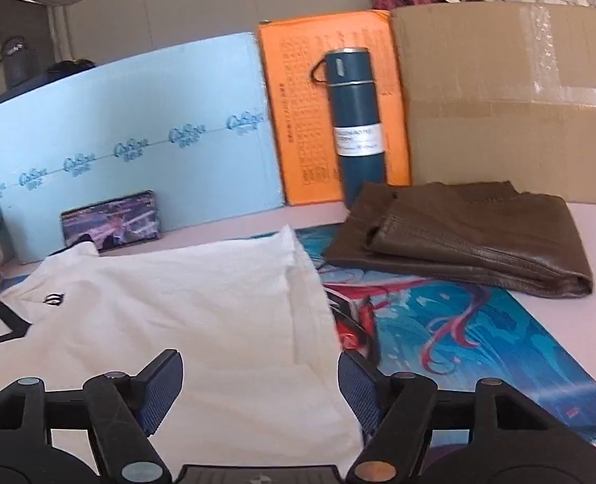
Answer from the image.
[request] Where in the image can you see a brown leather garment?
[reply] (x=472, y=238)
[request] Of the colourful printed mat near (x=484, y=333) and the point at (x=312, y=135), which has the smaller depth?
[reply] The colourful printed mat near (x=484, y=333)
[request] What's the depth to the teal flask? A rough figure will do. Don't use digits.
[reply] Twenty inches
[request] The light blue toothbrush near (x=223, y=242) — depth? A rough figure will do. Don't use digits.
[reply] Light blue toothbrush not visible
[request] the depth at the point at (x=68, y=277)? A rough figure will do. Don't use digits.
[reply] Seventeen inches
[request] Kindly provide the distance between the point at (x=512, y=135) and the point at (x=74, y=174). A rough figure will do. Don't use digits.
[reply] Twenty-six inches
